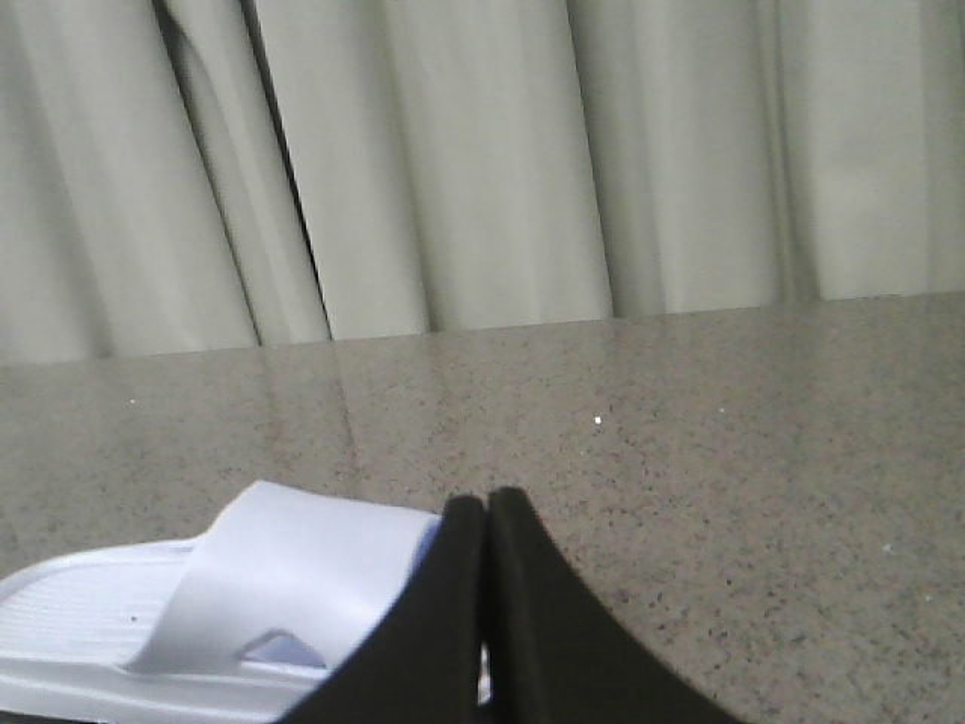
### Distance from the jaw tips to the slipper located at x=222, y=625 along the approach axis?
Around 0.106 m.

### Is the slipper located at x=222, y=625 on the gripper's right or left side?
Left.

### What up/down adjustment of the end effector, in its own frame, centers it on the slipper located at x=222, y=625?
0.107 m down.

